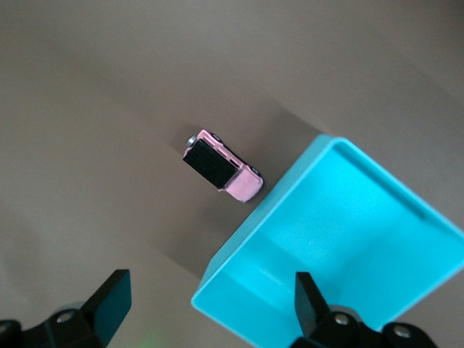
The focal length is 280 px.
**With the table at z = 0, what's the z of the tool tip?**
11.5 inches

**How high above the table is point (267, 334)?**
2.7 inches

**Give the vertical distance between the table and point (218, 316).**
3.7 inches

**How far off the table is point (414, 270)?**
2.8 inches

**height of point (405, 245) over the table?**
1.0 inches

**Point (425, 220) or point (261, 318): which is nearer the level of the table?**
point (425, 220)

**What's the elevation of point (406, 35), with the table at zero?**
0.0 inches

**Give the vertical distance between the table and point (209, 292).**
2.5 inches

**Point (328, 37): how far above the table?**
0.0 inches

